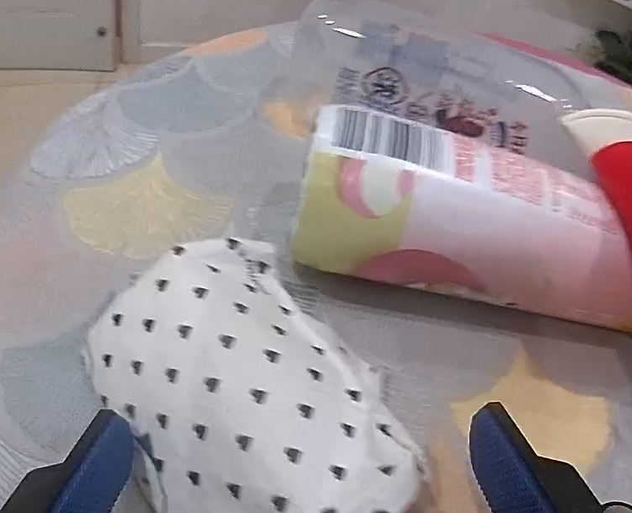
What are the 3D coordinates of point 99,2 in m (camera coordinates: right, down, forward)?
(-0.681, -0.815, 1.406)

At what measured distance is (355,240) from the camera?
5.50 inches

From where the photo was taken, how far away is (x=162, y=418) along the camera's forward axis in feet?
0.373

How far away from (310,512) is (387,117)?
0.109 m

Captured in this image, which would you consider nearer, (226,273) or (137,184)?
(226,273)

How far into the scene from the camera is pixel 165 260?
135 mm

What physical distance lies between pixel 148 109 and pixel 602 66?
1969mm

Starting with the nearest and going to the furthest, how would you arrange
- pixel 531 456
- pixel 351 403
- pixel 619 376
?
pixel 531 456 → pixel 351 403 → pixel 619 376

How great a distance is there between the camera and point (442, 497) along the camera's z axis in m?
0.125

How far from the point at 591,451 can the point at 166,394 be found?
12.8cm

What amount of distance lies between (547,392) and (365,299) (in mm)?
67

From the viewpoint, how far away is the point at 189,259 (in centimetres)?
13.5

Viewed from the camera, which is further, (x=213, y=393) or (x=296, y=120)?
(x=296, y=120)

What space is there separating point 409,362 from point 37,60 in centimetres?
182.2

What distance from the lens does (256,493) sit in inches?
3.84

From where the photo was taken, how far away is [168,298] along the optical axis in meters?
0.127

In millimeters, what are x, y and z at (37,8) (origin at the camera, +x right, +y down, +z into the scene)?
(-897, -820, 1374)

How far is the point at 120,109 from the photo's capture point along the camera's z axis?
8.49 inches

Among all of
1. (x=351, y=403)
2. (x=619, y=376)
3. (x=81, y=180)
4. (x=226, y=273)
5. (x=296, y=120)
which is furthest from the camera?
(x=296, y=120)

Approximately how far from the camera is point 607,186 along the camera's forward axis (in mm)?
143

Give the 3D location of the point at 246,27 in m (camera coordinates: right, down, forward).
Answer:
(-0.224, -0.756, 1.581)

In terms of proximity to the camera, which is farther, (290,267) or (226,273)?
(290,267)

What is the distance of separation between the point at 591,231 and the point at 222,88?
172 millimetres
